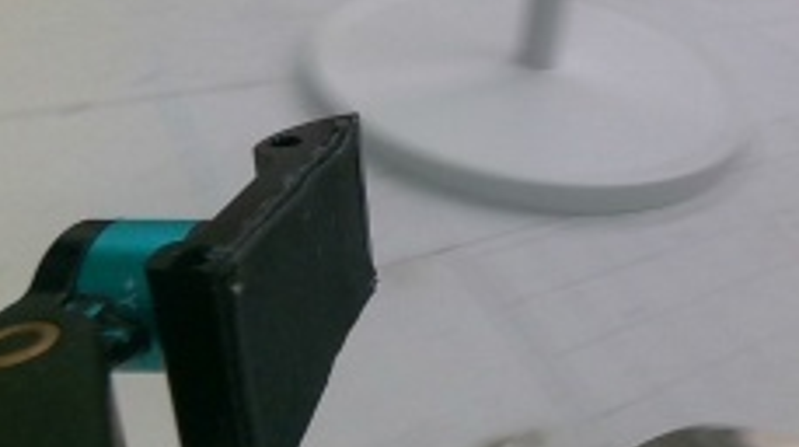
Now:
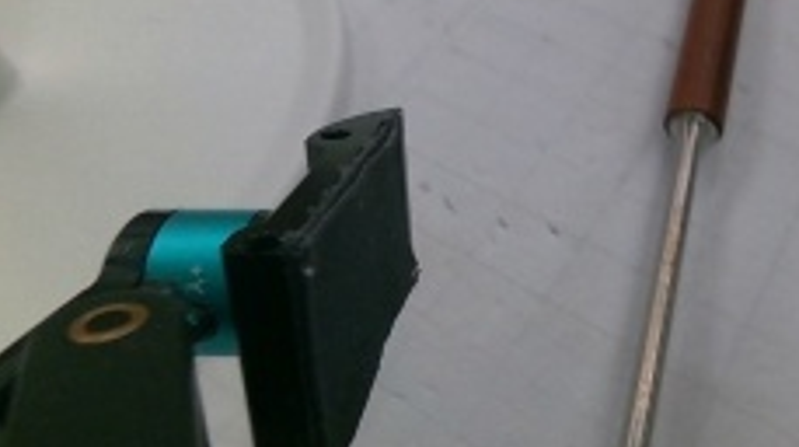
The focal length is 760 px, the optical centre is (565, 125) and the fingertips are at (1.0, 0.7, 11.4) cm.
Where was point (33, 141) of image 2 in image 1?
[557, 93]
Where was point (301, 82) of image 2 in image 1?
[719, 131]
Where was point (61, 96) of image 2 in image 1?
[580, 80]
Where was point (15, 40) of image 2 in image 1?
[557, 49]
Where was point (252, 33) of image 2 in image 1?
[693, 98]
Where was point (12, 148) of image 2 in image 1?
[544, 92]
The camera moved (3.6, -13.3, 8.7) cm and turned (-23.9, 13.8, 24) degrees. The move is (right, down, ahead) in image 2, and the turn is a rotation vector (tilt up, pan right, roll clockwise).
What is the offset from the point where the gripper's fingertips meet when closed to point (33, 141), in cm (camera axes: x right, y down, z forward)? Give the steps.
In image 1: (557, 93)
Lens distortion: small
Without the rotation = (557, 93) rotated by (23.9, -13.8, -24) degrees = (273, -200)
Shift in y = -200 − 141 = -341 px
Pixels from centre = -200 − 125 = -325 px
Depth = (focal length × move down − pixels from centre × move ahead) ÷ shift = (760 × (-13.3) − (-325) × 8.7) ÷ (-341) = (-10108 − (-2827.5)) ÷ (-341) = -7280.5 ÷ (-341) = 21.4 cm
Right of the camera ≈ -15.2 cm
Down from the camera ≈ 0.4 cm
Offset = (right, down, depth) − fingertips = (-15.2, 0.4, 21.4) − (1.0, 0.7, 11.4) = (-16.2, -0.3, 10.0) cm
Between the fingers? no
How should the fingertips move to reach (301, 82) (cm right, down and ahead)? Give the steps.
In image 1: (719, 131)
Lens distortion: small
Without the rotation = (719, 131) rotated by (23.9, -13.8, -24) degrees = (460, -225)
Shift in y = -225 − 82 = -307 px
Pixels from centre = -225 − 125 = -350 px
Depth = (focal length × move down − pixels from centre × move ahead) ÷ shift = (760 × (-13.3) − (-350) × 8.7) ÷ (-307) = (-10108 − (-3045)) ÷ (-307) = -7063 ÷ (-307) = 23.0 cm
Right of the camera = (x − centre x) × depth ÷ focal length = (301 − 565) × 23.0 ÷ 760 = -8.0 cm
Down from the camera = (y − centre y) × depth ÷ focal length = (82 − 125) × 23.0 ÷ 760 = -1.3 cm
Offset = (right, down, depth) − fingertips = (-8.0, -1.3, 23.0) − (1.0, 0.7, 11.4) = (-9.0, -2.0, 11.6) cm
Between the fingers? no
